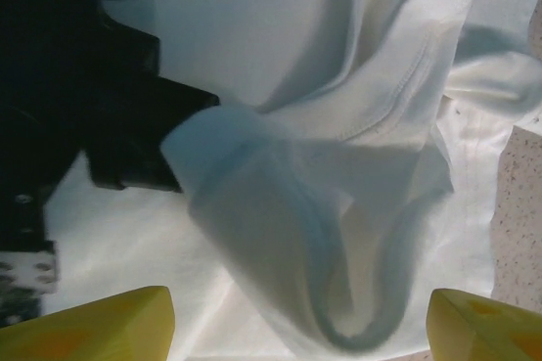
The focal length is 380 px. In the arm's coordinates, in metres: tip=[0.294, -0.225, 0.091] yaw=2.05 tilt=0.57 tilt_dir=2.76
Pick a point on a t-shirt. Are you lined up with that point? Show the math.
T-shirt: at (305, 227)
Going straight down, the gripper lands at: (270, 279)
Gap right in the picture ≈ 0.011 m
Gap up in the picture ≈ 0.015 m
Picture right, in the arm's axes = (cos(yaw), sin(yaw)) = (cos(2.05), sin(2.05)) = (-0.461, 0.887)
Picture up, in the arm's axes = (-sin(yaw), cos(yaw)) = (-0.887, -0.461)
Move = gap right × picture right + gap up × picture up = 0.011 × (-0.461, 0.887) + 0.015 × (-0.887, -0.461) = (-0.018, 0.003) m
Target = tip + move = (0.294, -0.225) + (-0.018, 0.003) = (0.276, -0.222) m
Length of the move = √((-0.018)² + 0.003²) = 0.018 m
Lined up (within 0.02 m)? 0.018 < 0.02, so yes
